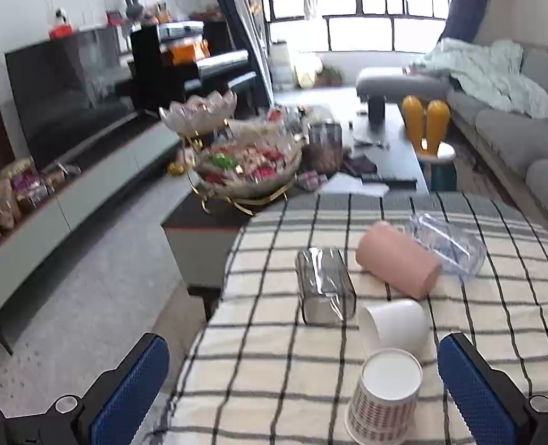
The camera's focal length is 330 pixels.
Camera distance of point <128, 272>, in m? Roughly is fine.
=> 1.4 m
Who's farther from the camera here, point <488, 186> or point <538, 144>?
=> point <488, 186>
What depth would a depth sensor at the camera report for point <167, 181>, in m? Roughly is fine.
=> 2.1 m
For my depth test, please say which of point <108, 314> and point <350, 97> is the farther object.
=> point <350, 97>
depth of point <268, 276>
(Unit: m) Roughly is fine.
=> 0.5 m
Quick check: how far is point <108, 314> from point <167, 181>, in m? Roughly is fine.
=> 1.2 m
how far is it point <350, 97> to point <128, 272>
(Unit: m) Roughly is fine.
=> 3.3 m
